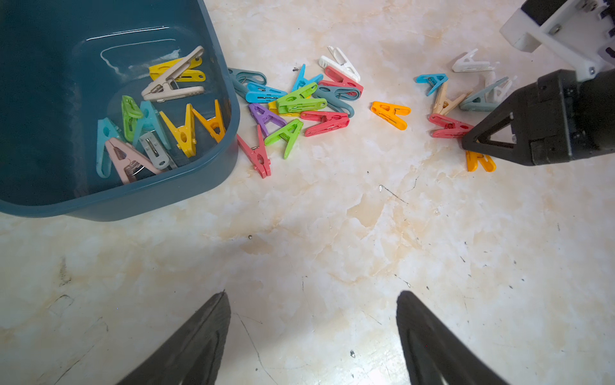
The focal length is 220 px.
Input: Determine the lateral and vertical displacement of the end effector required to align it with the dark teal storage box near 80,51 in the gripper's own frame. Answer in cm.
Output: 25 centimeters left, 11 centimeters up
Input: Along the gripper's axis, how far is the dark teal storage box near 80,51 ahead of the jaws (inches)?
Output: 8 inches
